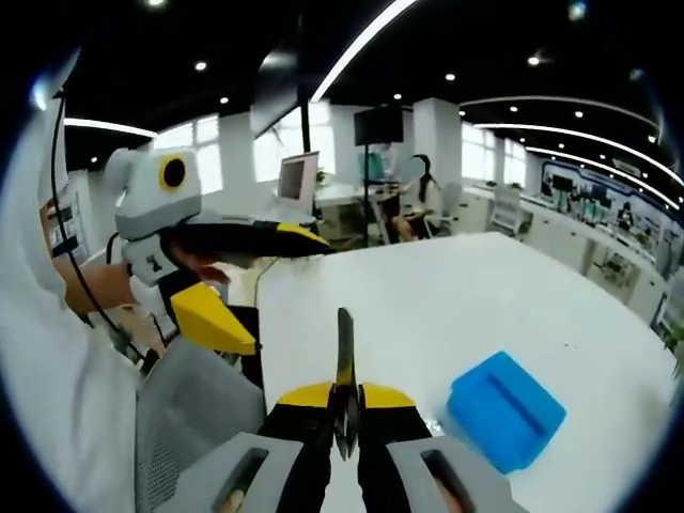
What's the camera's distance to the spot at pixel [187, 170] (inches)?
5 in.
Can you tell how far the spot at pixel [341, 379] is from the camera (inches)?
4 in.
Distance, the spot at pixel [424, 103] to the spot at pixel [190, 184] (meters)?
4.77 m.
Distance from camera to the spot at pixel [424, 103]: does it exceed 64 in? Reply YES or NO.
YES.
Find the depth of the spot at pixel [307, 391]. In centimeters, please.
9 cm.
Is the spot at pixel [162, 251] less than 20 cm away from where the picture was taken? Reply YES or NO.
YES.
